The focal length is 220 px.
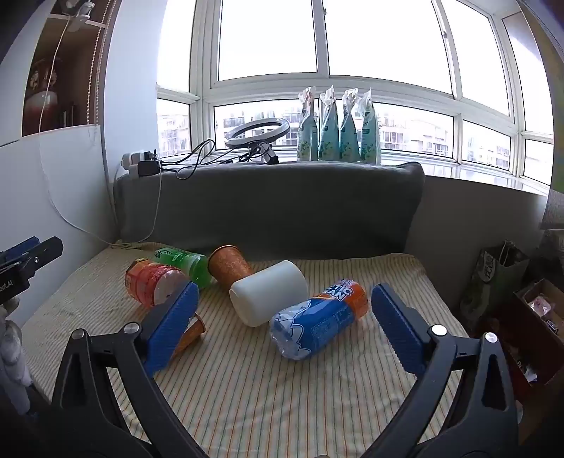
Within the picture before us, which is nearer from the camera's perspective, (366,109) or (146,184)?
(146,184)

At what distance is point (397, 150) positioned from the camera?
1.093 m

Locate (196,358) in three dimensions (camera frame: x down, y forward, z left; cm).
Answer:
(17.4, 22.4, 11.2)

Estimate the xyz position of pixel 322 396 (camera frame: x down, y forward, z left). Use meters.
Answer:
(0.185, 0.175, -0.042)

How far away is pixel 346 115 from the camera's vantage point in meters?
0.549

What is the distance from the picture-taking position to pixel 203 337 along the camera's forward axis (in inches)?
10.27

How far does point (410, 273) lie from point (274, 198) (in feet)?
1.050

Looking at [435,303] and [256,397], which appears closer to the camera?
[256,397]

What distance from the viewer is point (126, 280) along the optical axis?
28.1 cm

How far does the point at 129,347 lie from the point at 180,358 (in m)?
0.230

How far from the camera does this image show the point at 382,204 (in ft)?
1.431

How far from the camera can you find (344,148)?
0.583m

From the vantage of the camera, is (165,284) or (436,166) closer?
(165,284)

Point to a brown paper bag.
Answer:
(493, 278)

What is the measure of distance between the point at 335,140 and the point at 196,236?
1.495 feet

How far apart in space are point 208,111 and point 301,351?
1292mm

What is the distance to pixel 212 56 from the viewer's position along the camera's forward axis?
37.88 inches

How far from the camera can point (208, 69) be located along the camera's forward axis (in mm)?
993

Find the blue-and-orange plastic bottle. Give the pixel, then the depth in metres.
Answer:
(317,319), 0.221 metres
